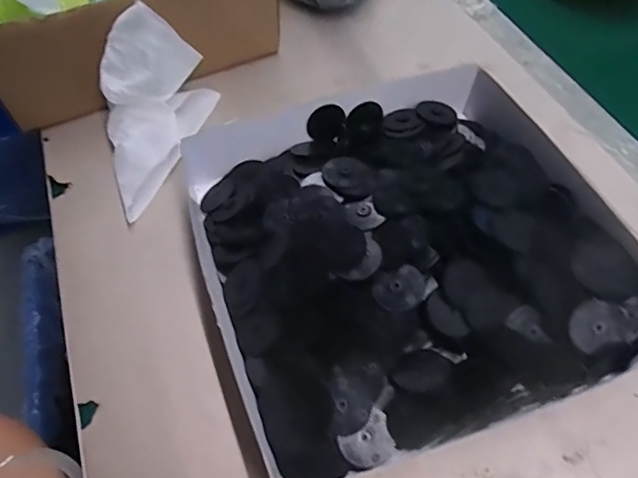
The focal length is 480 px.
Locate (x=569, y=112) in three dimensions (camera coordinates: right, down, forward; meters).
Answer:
(0.176, -0.088, 0.351)

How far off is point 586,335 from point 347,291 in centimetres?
11.7

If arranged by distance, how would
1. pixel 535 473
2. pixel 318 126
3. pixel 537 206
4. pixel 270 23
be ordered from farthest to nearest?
1. pixel 270 23
2. pixel 318 126
3. pixel 537 206
4. pixel 535 473

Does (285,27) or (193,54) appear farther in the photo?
(285,27)

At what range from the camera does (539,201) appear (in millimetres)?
272

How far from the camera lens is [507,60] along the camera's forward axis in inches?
15.18

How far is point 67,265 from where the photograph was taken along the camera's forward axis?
29.0cm

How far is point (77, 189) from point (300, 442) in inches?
8.84

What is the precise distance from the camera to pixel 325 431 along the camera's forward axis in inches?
8.61

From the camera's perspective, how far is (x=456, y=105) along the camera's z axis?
1.136ft

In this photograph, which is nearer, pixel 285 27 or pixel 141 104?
pixel 141 104

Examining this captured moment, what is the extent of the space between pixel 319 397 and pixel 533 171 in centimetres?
18.3

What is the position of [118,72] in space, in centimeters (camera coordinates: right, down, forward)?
(-12.7, -10.5, 30.5)

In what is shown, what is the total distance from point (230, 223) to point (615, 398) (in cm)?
22.5

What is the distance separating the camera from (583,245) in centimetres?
25.8

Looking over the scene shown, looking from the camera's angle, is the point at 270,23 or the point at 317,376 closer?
the point at 317,376

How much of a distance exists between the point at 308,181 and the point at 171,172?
0.319 feet

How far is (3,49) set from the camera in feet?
0.977

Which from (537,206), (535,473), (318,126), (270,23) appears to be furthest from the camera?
(270,23)

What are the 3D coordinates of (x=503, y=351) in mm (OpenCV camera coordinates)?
(90, 55, 238)

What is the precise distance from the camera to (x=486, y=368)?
0.769 ft

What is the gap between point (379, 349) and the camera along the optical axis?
0.236 m
